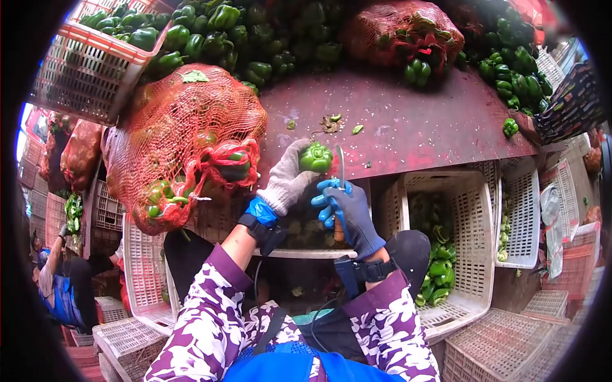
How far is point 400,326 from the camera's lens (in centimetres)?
23.4

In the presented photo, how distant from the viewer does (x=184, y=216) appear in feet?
0.993

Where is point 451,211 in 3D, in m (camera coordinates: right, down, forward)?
(0.572, 0.107, 0.686)

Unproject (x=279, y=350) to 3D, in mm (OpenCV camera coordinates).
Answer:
(-74, 325, 282)

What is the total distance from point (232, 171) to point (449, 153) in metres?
0.540

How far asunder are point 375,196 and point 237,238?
0.572 m

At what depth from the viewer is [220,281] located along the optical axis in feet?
0.884

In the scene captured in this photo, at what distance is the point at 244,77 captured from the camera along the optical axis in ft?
1.643

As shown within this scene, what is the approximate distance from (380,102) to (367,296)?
485 millimetres

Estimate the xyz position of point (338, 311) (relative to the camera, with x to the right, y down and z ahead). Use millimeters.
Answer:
(45, 254, 339)

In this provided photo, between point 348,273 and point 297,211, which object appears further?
point 297,211

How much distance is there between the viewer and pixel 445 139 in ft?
1.486

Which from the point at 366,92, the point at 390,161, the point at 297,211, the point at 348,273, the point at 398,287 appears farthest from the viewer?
the point at 297,211

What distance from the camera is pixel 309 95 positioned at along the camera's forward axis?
52.5cm

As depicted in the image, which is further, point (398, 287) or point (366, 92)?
point (366, 92)

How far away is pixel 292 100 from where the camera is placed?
524 millimetres

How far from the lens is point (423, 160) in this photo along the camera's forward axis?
438 millimetres

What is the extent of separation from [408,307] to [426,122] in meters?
0.469

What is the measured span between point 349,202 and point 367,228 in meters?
0.052

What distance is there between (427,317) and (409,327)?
1.347 ft

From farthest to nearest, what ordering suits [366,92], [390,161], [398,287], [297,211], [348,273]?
[297,211]
[366,92]
[390,161]
[348,273]
[398,287]

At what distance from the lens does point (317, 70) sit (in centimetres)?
54.8

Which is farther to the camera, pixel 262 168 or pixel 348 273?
pixel 262 168
